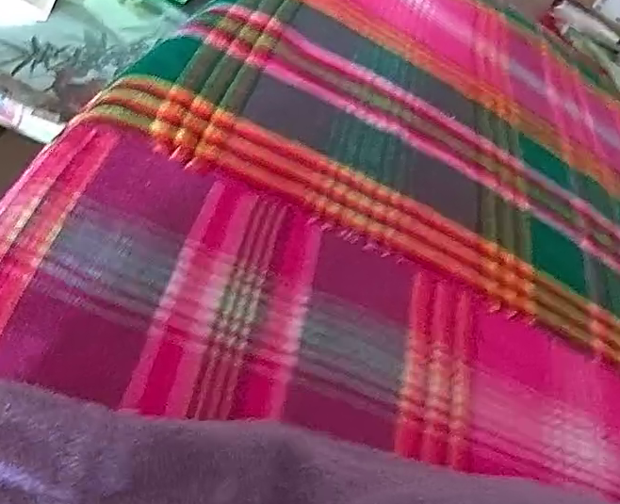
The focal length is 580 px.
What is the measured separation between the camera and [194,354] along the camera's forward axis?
0.499 ft

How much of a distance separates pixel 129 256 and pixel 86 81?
28.1 cm

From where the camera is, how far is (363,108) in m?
0.254

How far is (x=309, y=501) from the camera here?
11.6 centimetres

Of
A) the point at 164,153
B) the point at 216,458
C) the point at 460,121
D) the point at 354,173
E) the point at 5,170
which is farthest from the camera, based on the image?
the point at 5,170

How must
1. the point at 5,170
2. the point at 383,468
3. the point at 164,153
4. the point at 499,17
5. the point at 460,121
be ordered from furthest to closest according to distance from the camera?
the point at 5,170, the point at 499,17, the point at 460,121, the point at 164,153, the point at 383,468

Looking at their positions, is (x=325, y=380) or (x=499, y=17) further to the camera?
(x=499, y=17)

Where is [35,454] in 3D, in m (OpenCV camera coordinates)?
(-0.050, 0.033, 0.092)

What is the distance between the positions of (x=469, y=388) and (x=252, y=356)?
0.249 ft

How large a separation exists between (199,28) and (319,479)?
0.198 meters

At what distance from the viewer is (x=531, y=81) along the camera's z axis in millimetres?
381

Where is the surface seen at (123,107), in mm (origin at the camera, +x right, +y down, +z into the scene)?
(-65, -53, 194)

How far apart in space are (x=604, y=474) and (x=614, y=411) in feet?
0.110

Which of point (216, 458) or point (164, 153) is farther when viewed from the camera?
point (164, 153)

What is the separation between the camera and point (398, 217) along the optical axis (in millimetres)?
219

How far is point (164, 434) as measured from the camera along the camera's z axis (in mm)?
107

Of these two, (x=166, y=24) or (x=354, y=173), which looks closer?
(x=354, y=173)

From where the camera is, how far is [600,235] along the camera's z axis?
0.291m

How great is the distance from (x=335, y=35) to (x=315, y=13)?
0.064 ft

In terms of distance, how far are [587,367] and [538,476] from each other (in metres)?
0.065

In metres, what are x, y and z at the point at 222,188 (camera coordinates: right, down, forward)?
(-0.029, -0.022, 0.192)

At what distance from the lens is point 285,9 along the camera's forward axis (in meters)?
0.280

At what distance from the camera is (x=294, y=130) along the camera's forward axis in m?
0.225
